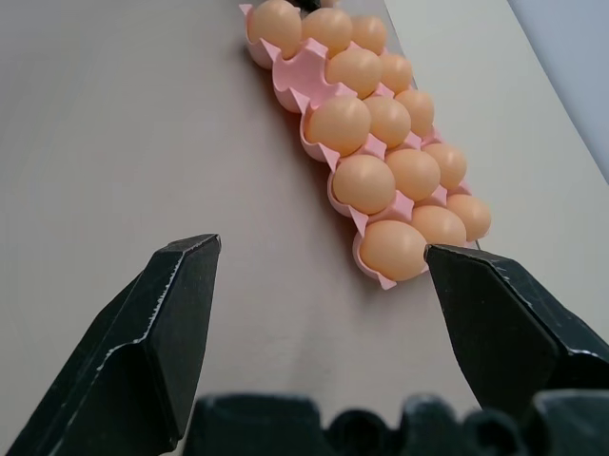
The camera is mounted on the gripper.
Work out how far the spot at (344, 78) is from the camera's viewpoint. (in cm) Answer in JSON.
=> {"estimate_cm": 28.2}
Guess how far the carton at (285, 68) is from the lens. (in cm) Answer in JSON.
=> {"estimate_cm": 28.3}
Work out how far the spot at (303, 123) is from the camera's viewpoint. (in cm) Answer in JSON.
=> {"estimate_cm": 26.0}
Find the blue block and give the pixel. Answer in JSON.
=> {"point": null}
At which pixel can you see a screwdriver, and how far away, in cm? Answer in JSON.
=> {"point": null, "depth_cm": null}
